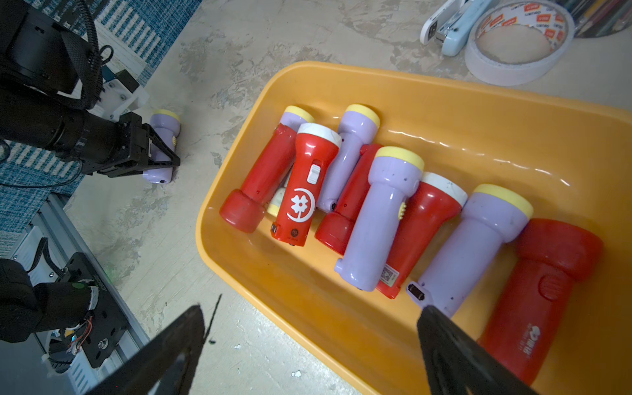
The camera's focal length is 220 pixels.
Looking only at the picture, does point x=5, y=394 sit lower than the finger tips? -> yes
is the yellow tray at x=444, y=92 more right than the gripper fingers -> yes
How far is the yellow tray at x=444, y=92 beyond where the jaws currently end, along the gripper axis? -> around 16.9 cm
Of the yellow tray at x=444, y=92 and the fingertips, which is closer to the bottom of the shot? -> the fingertips
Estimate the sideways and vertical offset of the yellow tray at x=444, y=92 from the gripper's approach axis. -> right 12.4 cm, up 7.6 cm
